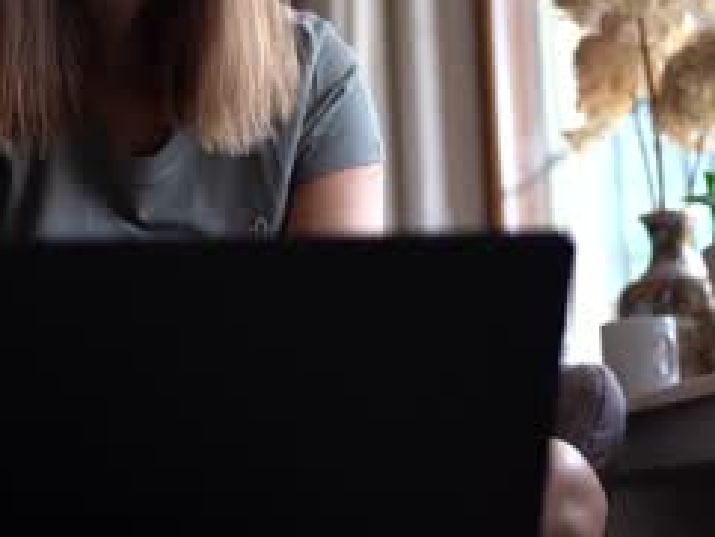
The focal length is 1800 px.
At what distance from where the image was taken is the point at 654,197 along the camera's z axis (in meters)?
2.46

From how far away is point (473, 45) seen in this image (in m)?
3.27

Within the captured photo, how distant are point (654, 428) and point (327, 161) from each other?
0.36 metres

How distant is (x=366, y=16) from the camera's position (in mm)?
3218

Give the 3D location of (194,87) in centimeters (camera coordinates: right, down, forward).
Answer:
(-12, -14, 134)

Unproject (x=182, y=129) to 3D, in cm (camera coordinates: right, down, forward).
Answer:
(-13, -11, 135)

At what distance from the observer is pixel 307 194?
54.4 inches

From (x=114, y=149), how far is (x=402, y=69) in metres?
1.93

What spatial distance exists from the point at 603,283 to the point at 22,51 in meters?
1.62

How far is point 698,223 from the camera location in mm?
2369

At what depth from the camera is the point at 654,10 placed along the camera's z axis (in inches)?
79.8

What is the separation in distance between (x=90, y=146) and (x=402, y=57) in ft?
6.36

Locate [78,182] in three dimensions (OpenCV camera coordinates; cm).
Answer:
(-21, -6, 133)

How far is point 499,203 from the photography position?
126 inches

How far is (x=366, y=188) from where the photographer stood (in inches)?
54.7

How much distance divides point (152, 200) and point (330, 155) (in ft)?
0.48

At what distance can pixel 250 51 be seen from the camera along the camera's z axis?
51.7 inches

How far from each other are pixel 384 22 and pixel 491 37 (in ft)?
0.70
